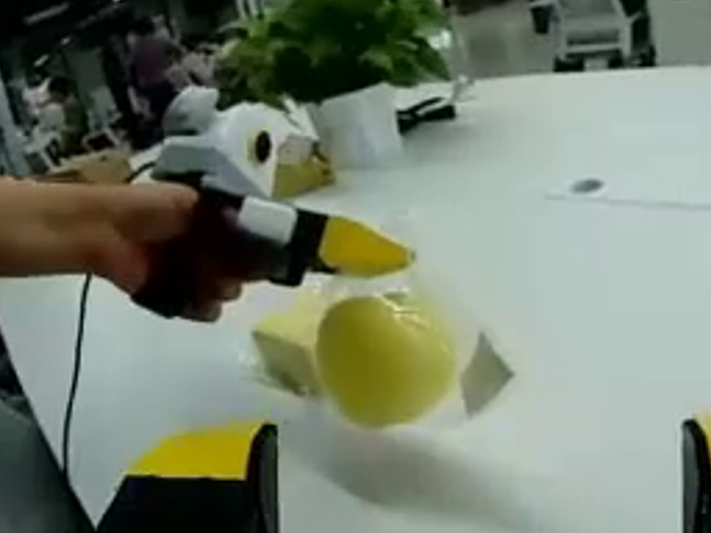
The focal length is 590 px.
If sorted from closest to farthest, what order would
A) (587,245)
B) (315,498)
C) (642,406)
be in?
(642,406), (315,498), (587,245)

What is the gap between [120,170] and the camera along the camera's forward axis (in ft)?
4.850

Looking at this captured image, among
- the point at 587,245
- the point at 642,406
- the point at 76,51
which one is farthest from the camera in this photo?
the point at 76,51

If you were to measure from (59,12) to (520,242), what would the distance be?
236.86 inches

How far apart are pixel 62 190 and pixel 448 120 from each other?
86.2 cm

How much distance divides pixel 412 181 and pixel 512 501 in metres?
0.584

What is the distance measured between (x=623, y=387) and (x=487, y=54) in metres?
5.140

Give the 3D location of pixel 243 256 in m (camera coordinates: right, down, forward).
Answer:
(-0.070, -0.005, 0.362)

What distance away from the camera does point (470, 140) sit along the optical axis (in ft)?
3.054

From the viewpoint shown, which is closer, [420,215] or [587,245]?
[587,245]

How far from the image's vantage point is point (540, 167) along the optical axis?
730 mm

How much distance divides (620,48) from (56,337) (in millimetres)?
3320

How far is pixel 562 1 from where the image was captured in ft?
10.558

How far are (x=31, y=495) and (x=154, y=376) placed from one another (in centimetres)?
18.1

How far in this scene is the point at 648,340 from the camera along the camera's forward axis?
0.377m

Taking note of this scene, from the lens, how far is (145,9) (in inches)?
204.39

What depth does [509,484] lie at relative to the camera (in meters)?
0.316

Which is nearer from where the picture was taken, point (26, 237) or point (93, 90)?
point (26, 237)

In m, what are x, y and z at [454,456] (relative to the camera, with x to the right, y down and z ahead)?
(0.057, 0.121, 0.353)

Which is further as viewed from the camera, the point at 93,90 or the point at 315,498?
the point at 93,90

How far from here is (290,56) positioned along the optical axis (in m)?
0.883

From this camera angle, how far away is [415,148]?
98.8 centimetres

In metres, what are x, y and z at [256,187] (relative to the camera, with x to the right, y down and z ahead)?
(-0.068, -0.052, 0.395)
